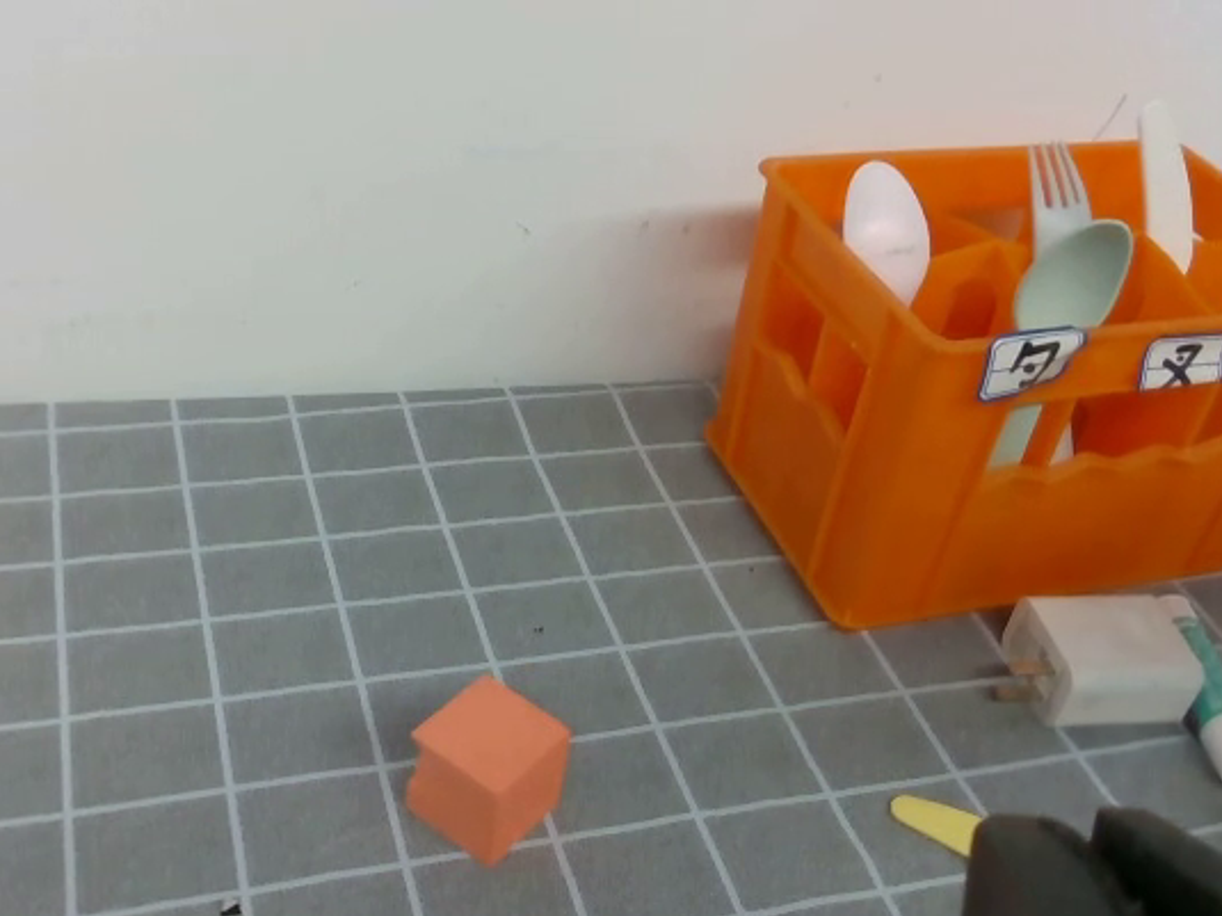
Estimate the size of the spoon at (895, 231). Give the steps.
Real span ~ 4.2 cm
Edge pixels: (850, 187), (928, 264)
Span in the image = sqrt((928 - 850)**2 + (264 - 187)**2) = 110 px
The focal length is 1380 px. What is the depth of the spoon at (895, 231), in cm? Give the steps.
Depth = focal length * real span / span in the image = 1380 * 4.2 / 110 = 52.7 cm
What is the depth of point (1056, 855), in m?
0.101
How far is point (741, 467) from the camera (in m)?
0.624
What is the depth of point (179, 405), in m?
0.637
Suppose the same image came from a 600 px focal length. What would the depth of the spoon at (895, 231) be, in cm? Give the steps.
Depth = focal length * real span / span in the image = 600 * 4.2 / 110 = 22.9 cm
